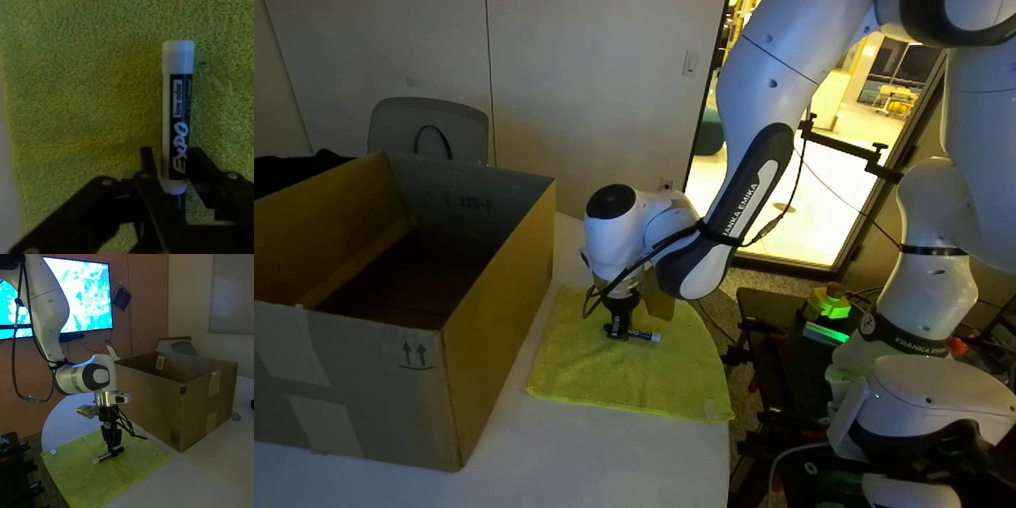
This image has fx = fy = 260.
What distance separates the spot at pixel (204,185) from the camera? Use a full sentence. The spot at pixel (204,185) is at a depth of 14.4 centimetres.
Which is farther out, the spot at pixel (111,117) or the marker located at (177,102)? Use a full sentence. When the spot at pixel (111,117) and the marker located at (177,102) are compared by camera distance, the farther is the spot at pixel (111,117).
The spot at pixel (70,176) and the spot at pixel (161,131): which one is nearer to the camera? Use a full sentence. Comparing the spot at pixel (70,176) with the spot at pixel (161,131), the nearer to the camera is the spot at pixel (161,131).
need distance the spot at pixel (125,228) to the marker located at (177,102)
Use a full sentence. A string stretched from the spot at pixel (125,228) to the marker located at (177,102) would measure 10.9 centimetres.
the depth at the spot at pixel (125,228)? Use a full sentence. Looking through the camera, the spot at pixel (125,228) is about 20.0 centimetres away.
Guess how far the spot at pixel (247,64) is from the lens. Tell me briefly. The spot at pixel (247,64) sits 15.2 centimetres from the camera.
